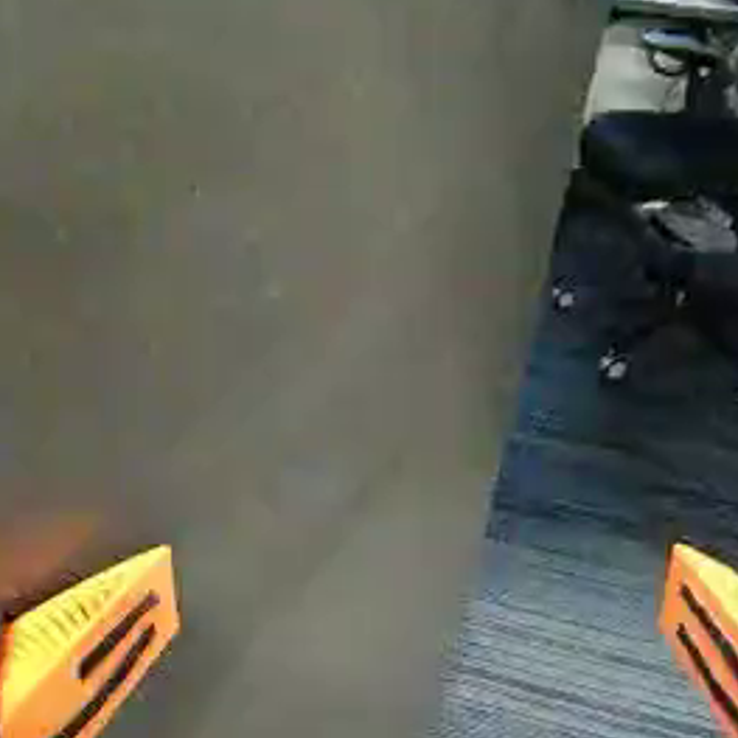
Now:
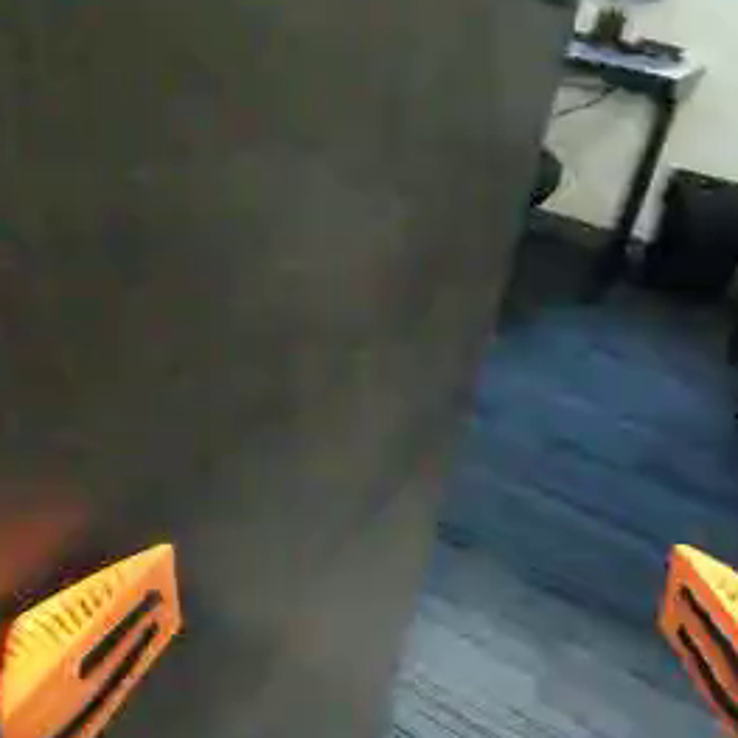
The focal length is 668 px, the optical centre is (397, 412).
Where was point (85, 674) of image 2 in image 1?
on the gripper
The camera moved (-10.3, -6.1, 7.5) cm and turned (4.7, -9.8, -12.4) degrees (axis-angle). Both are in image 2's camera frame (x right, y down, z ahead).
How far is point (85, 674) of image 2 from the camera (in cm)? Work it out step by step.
In image 1: it moves with the camera, so can't triangulate
Estimated depth ≈ 15.0 cm
